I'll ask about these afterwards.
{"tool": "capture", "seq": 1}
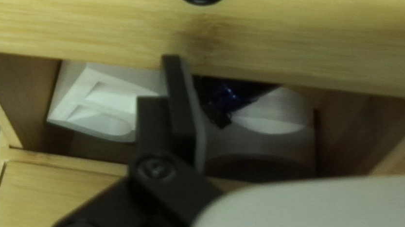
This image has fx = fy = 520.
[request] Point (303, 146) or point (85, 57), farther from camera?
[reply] Point (303, 146)
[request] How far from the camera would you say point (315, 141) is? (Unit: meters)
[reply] Approx. 0.291 meters
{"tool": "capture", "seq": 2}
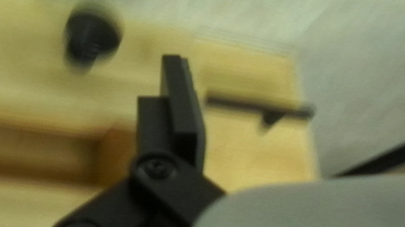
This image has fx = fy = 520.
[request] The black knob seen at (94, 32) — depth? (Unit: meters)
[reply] Approx. 0.264 meters
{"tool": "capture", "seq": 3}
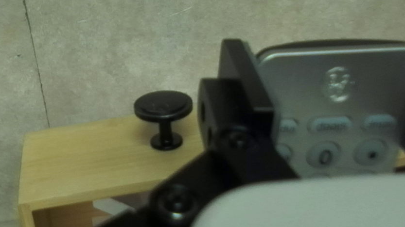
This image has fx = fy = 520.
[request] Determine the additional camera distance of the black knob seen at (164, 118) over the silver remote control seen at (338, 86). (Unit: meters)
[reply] Approx. 0.097 meters
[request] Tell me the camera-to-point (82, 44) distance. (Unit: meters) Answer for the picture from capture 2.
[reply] Approx. 0.257 meters
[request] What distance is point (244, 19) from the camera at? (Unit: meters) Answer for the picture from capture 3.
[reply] Approx. 0.397 meters
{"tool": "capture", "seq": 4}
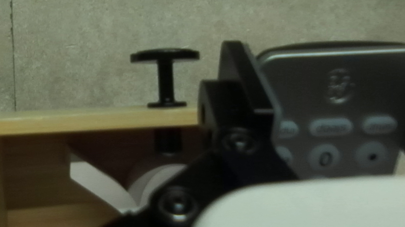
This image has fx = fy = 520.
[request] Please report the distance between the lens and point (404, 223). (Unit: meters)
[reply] Approx. 0.082 meters
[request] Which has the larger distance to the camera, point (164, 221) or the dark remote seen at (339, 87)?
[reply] The dark remote seen at (339, 87)
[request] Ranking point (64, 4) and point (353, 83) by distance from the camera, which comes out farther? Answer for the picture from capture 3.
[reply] Point (64, 4)
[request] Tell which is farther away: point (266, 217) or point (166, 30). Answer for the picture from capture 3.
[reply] Point (166, 30)
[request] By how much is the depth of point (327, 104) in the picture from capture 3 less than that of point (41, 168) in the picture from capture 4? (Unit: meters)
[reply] 0.072 meters
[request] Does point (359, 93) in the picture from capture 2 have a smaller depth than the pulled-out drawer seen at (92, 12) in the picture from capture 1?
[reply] No
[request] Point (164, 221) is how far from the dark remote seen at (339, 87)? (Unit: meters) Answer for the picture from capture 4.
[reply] Approx. 0.089 meters
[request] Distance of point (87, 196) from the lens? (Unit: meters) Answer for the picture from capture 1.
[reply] Approx. 0.214 meters
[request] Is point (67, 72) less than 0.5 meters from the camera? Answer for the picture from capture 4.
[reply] Yes
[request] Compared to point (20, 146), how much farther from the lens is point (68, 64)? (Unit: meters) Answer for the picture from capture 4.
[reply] Approx. 0.105 meters
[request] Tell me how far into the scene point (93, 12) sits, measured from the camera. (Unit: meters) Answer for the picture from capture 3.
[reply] Approx. 0.362 meters
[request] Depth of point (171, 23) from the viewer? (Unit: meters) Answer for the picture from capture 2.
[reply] Approx. 0.471 meters
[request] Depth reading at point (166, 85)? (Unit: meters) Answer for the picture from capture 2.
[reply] Approx. 0.130 meters
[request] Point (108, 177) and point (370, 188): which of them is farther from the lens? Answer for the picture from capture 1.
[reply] Point (108, 177)
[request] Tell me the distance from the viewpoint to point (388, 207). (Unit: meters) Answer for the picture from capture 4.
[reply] Approx. 0.085 meters
